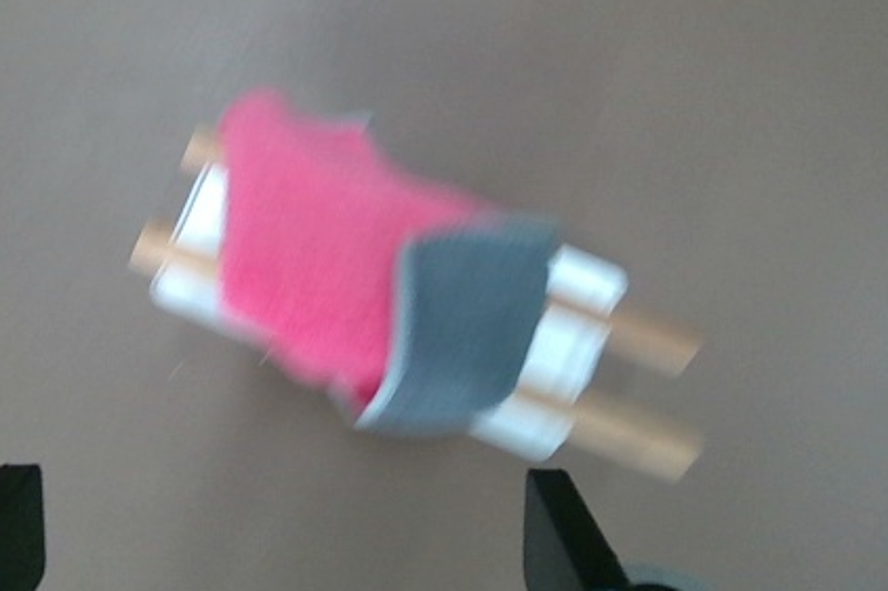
Give the two-axis move, ignoring depth, that centers the gripper on the towel at pixel (316, 240). (in centimeters) Answer in JSON. Positive means right and down. Answer: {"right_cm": 0.1, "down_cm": -2.4}
What's the range from the camera to the towel at pixel (316, 240), in centimeters? Answer in JSON. Answer: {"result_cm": 31.1}
